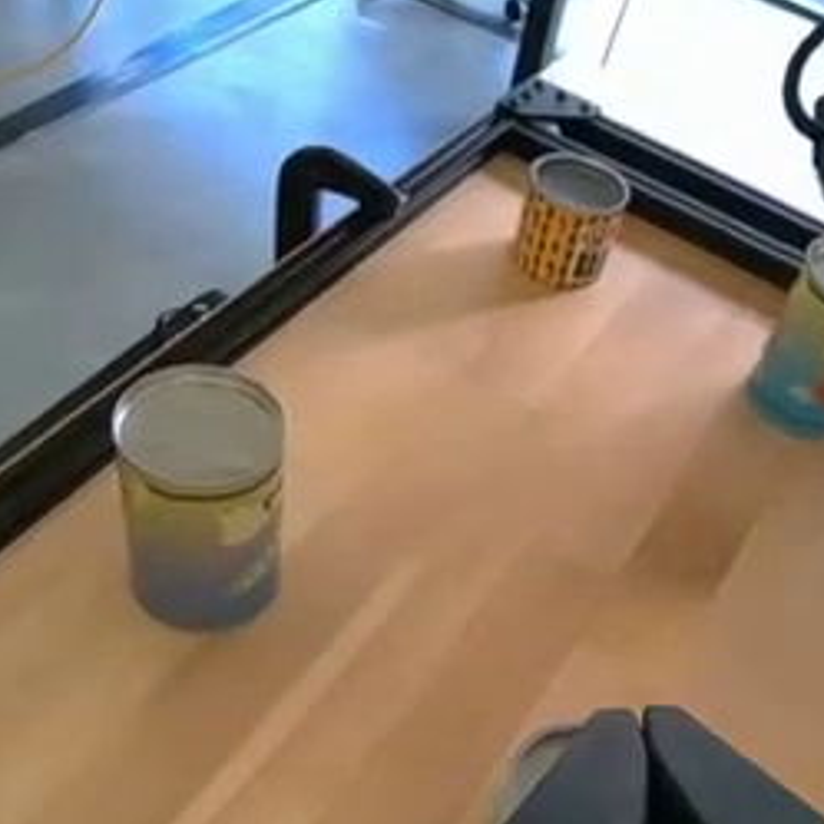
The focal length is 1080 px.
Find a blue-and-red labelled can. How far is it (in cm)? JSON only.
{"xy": [200, 415], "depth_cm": 43.4}
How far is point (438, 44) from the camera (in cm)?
270.1
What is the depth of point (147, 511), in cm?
42.8
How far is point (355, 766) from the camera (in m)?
0.458
